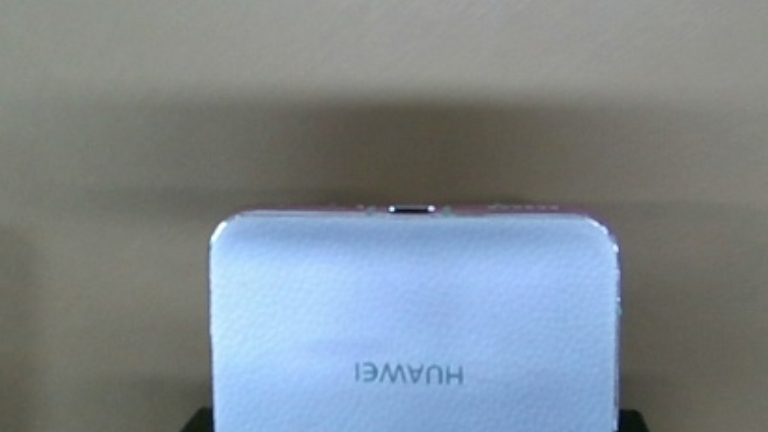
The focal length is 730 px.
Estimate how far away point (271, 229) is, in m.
0.124
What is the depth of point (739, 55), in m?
0.169
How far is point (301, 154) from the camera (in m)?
0.171
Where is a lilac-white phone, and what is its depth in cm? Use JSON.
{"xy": [415, 397], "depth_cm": 12.5}
